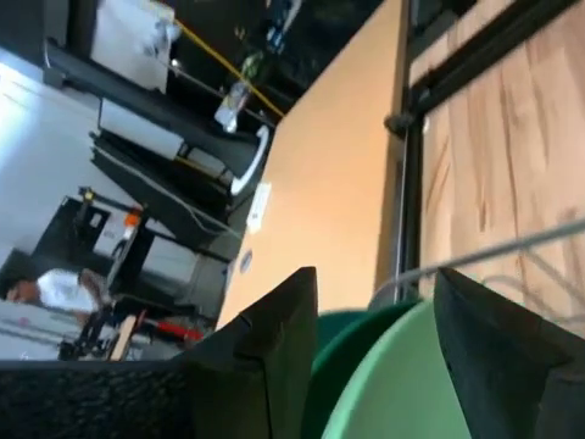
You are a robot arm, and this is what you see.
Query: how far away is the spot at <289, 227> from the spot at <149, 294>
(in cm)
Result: 252.3 cm.
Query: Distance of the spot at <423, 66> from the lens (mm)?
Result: 715 mm.
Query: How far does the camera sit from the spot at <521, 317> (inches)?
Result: 2.8 in.
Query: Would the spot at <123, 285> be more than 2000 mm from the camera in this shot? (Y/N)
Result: Y.
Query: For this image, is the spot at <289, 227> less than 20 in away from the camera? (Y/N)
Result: N.
